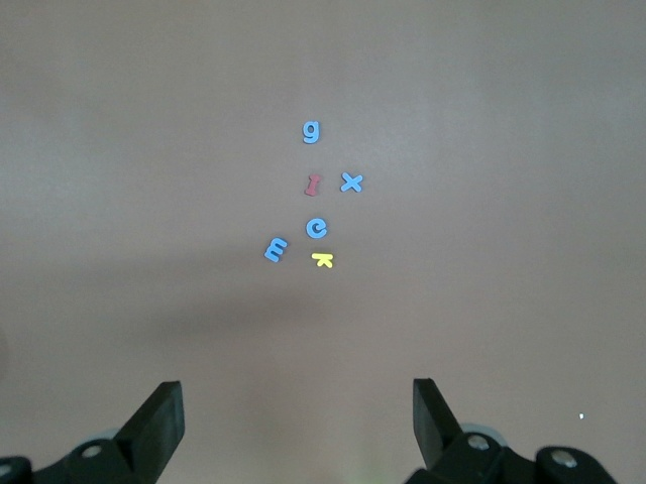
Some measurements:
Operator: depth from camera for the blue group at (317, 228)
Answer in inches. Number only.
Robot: 24.4
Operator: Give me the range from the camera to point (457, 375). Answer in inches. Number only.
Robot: 26.0
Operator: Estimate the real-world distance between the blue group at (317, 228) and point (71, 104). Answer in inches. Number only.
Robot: 16.6
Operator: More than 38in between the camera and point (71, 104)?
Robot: no
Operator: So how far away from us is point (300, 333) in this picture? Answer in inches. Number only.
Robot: 25.5
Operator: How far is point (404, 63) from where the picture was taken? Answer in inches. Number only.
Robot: 23.1
